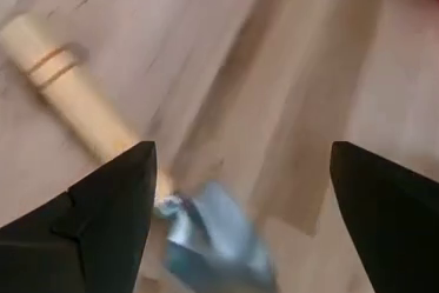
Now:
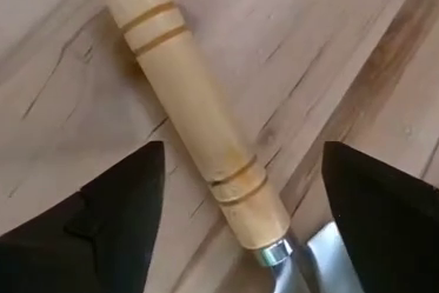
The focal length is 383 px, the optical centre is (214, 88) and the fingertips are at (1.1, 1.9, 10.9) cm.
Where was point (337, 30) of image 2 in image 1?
[199, 39]
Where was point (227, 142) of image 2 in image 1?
[118, 141]
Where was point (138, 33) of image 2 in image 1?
[38, 74]
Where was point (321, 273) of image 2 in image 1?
[205, 221]
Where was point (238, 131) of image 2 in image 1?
[130, 130]
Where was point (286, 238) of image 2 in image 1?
[175, 195]
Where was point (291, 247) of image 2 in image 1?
[181, 203]
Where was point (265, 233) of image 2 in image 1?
[157, 195]
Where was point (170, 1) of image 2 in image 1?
[58, 48]
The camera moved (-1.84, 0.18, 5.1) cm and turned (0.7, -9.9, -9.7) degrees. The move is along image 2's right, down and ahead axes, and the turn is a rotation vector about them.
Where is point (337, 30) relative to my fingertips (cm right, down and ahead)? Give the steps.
Same point in image 1: (199, 39)
Lens distortion: small
With the camera's turn undone = (199, 39) rotated by (-0.7, 9.9, 9.7) degrees = (273, 47)
Shift in x = 273 - 337 = -64 px
Pixels from centre = 273 - 214 = 59 px
Depth = (focal length * move right - pixels from centre * move ahead) / shift = (383 * (-1.84) - 59 * 5.1) / (-64) = (-704.72 - 300.9) / (-64) = -1005.62 / (-64) = 15.7 cm
Right of the camera = (x - centre x) * depth / focal length = (337 - 214) * 15.7 / 383 = 5.0 cm
Down from the camera = (y - centre y) * depth / focal length = (30 - 88) * 15.7 / 383 = -2.4 cm
From the fingertips = (right, down, depth) - fingertips = (5.0, -2.4, 15.7) - (1.1, 1.9, 10.9) = (3.9, -4.3, 4.8) cm
Between the fingers? no
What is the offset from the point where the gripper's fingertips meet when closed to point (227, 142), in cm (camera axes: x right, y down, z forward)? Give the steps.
Same point in image 1: (118, 141)
Lens distortion: small
With the camera's turn undone = (118, 141) rotated by (-0.7, 9.9, 9.7) degrees = (178, 133)
Shift in x = 178 - 227 = -49 px
Pixels from centre = 178 - 214 = -36 px
Depth = (focal length * move right - pixels from centre * move ahead) / shift = (383 * (-1.84) - (-36) * 5.1) / (-49) = (-704.72 - (-183.6)) / (-49) = -521.12 / (-49) = 10.6 cm
Right of the camera = (x - centre x) * depth / focal length = (227 - 214) * 10.6 / 383 = 0.4 cm
Down from the camera = (y - centre y) * depth / focal length = (142 - 88) * 10.6 / 383 = 1.5 cm
From the fingertips = (right, down, depth) - fingertips = (0.4, 1.5, 10.6) - (1.1, 1.9, 10.9) = (-0.7, -0.4, -0.3) cm
Between the fingers? yes
